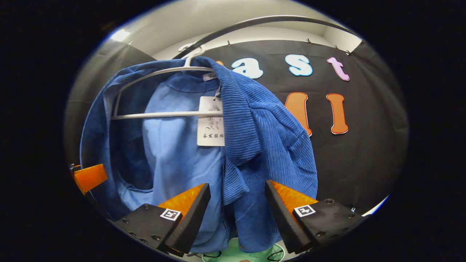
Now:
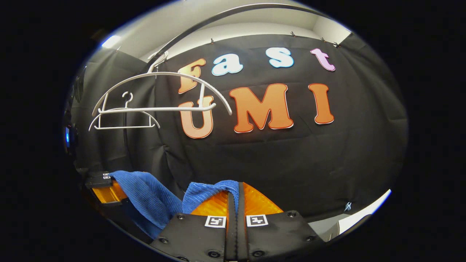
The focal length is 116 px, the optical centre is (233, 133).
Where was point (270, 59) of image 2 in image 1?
[290, 66]
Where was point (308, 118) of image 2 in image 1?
[325, 127]
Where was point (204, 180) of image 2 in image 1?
hidden
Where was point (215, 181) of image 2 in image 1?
hidden
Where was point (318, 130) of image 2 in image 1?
[334, 140]
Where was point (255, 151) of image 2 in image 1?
hidden
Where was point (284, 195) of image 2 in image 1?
hidden
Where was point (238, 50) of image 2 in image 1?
[257, 55]
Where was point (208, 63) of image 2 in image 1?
[226, 66]
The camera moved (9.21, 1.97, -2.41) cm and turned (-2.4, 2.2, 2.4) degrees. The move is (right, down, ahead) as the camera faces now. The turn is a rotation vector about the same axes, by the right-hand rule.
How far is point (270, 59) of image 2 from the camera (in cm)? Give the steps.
Match in image 1: (290, 66)
Lens distortion: too large to triangulate
Estimated depth ≈ 65.1 cm
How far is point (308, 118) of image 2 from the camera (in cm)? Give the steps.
Match in image 1: (325, 127)
Lens distortion: too large to triangulate
Estimated depth ≈ 61.0 cm
